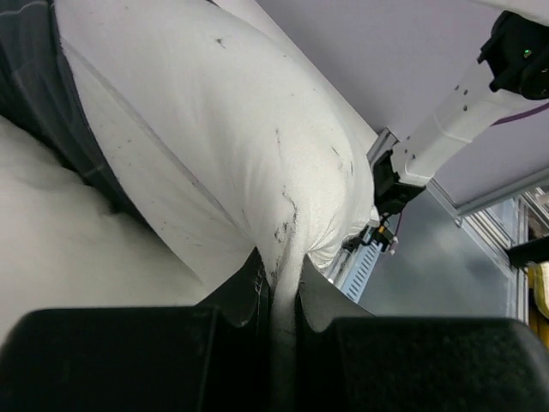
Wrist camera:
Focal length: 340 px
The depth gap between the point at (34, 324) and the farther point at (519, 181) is 0.749 m.
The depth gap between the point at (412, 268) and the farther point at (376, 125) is 0.189 m.
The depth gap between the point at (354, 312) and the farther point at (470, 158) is 0.721 m.
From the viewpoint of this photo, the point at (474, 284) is 0.781 m away.
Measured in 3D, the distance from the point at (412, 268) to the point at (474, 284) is 0.218 m.
